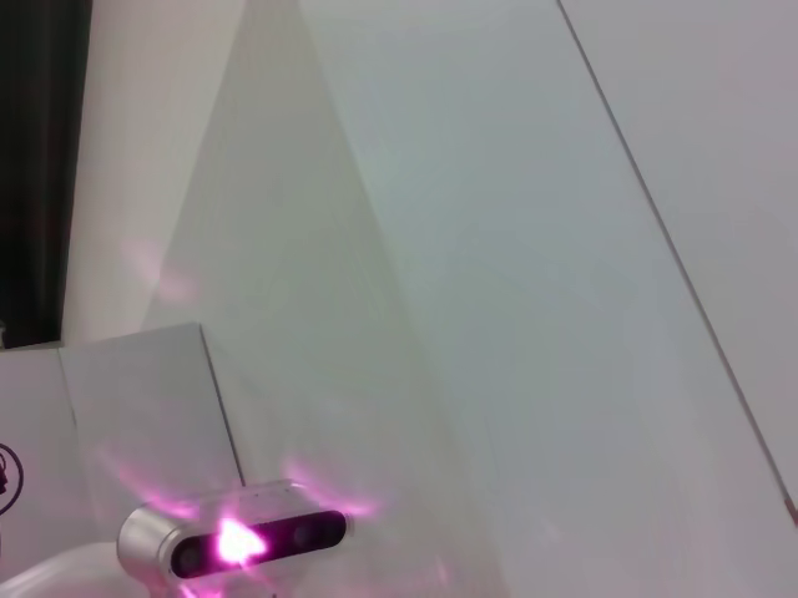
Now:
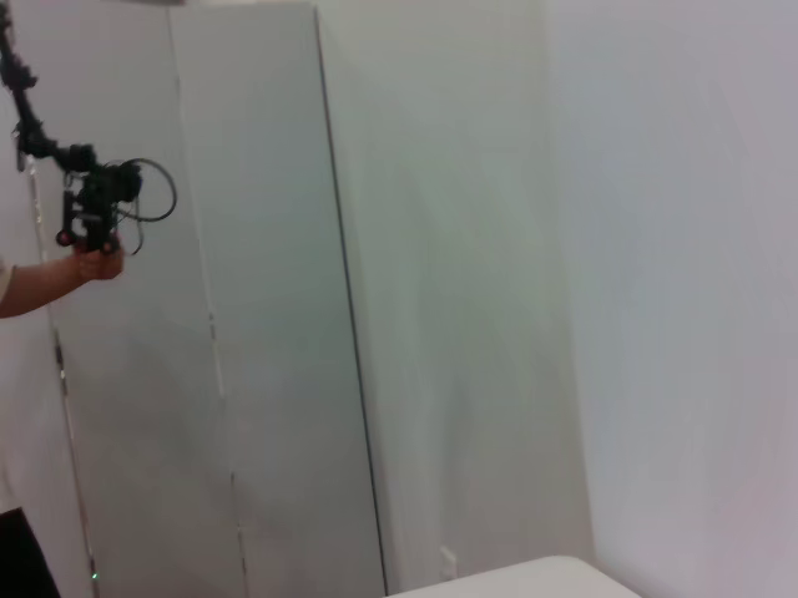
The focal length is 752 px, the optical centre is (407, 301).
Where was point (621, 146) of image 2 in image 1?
[495, 379]
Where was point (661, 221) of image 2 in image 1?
[541, 431]
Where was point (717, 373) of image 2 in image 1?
[622, 549]
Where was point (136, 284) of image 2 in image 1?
out of view
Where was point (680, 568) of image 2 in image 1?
out of view
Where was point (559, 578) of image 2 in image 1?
out of view
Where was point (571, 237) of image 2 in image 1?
[477, 463]
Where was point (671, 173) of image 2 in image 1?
[537, 392]
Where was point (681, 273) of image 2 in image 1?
[569, 470]
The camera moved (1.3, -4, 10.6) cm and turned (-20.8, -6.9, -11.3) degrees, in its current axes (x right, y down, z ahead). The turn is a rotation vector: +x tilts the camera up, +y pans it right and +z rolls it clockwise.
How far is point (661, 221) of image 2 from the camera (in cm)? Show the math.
In image 1: (541, 431)
Lens distortion: small
Without the rotation = (541, 431) rotated by (20.8, 6.9, 11.3) degrees = (635, 190)
Shift in y = 190 - 221 = -31 px
Pixels from centre = 190 - 301 = -111 px
Depth = (focal length * move down - pixels from centre * move ahead) / shift = (752 * (-4) - (-111) * 10.6) / (-31) = (-3008 - (-1176.6)) / (-31) = -1831.4 / (-31) = 59.1 cm
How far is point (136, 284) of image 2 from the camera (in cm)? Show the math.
In image 1: out of view, so can't triangulate
Estimated depth ≈ 192.3 cm
